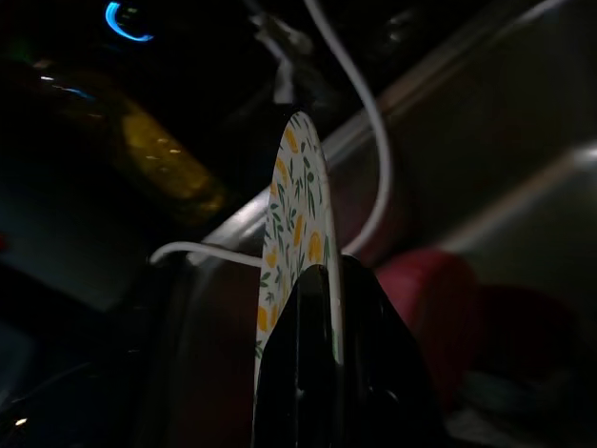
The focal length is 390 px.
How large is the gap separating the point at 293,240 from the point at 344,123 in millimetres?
279

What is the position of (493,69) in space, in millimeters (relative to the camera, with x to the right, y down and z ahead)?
(190, -151, 364)

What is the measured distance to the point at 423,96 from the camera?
0.378m

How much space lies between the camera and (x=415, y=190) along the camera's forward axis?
425 mm

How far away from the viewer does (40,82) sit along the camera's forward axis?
1.248 ft

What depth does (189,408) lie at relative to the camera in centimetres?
32.6

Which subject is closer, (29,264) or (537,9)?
(537,9)

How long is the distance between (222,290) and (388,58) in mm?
310

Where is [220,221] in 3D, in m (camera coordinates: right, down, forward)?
(-0.093, -0.003, 0.455)

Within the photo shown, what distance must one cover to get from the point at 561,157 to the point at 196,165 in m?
0.404

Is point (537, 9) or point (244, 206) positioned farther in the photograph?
point (244, 206)

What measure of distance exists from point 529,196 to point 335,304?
1.386 feet

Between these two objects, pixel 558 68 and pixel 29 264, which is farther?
pixel 29 264

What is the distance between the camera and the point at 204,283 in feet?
1.402

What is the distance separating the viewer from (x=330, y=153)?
404 mm

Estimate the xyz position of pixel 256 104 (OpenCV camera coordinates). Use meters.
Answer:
(-0.052, -0.149, 0.470)

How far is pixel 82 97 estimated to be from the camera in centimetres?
39.1

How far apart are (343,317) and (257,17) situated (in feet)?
1.269

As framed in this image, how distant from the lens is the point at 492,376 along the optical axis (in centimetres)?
29.3

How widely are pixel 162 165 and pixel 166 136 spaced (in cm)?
3.8

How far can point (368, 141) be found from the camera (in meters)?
0.398
